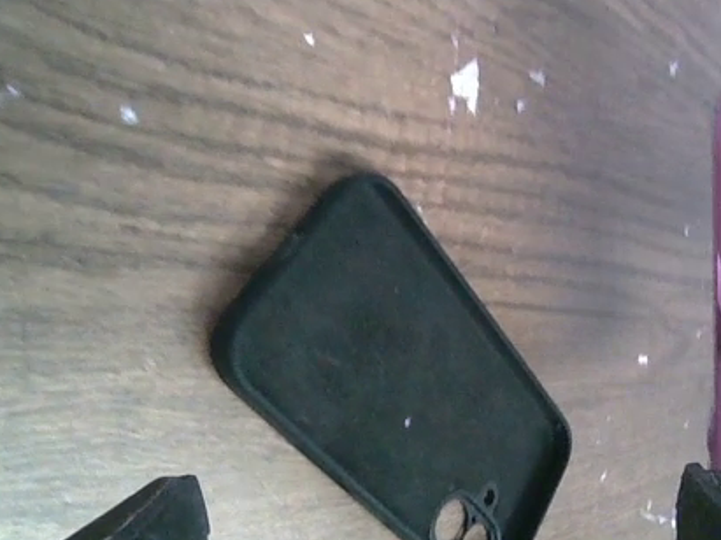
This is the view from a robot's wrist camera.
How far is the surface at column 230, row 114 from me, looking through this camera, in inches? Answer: 7.4
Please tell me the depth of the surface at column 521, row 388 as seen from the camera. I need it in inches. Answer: 10.2
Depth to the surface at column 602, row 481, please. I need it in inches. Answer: 11.9
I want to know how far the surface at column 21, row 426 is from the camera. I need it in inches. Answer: 6.2
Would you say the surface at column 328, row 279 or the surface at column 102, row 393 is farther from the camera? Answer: surface at column 328, row 279
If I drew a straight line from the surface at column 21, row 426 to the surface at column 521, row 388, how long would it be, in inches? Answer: 6.7
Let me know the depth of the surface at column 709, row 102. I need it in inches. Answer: 14.4
